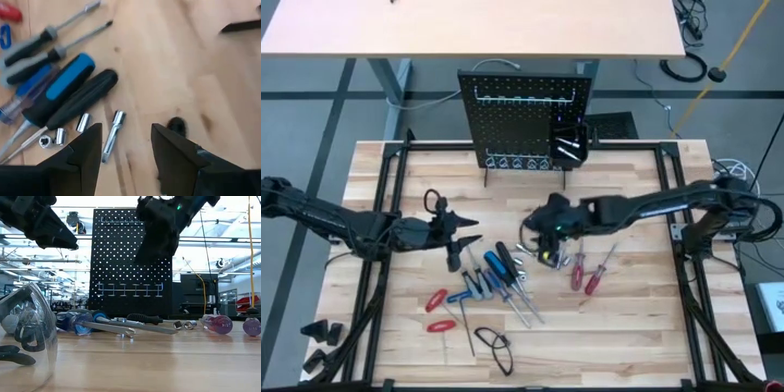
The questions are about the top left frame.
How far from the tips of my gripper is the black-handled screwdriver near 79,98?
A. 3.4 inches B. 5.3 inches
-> B
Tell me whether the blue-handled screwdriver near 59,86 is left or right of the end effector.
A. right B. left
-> B
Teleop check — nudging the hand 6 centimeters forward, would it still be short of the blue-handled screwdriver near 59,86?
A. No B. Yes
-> B
